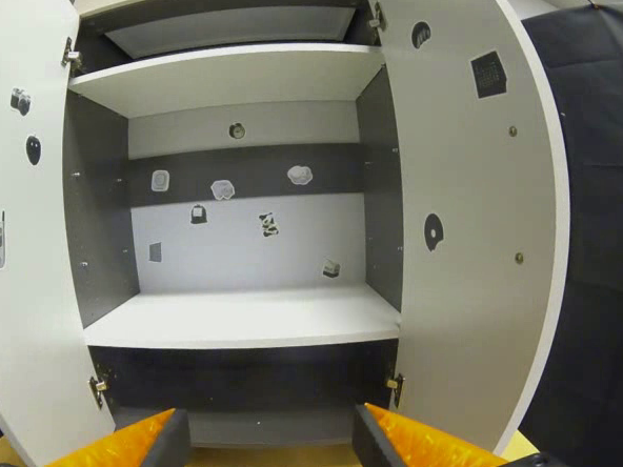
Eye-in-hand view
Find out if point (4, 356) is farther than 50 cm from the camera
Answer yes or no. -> no
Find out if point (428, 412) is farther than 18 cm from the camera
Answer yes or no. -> yes
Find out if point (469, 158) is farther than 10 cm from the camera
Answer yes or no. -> yes
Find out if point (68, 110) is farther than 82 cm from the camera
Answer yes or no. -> no
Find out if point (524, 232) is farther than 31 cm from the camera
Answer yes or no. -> no
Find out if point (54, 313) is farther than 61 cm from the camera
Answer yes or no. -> no
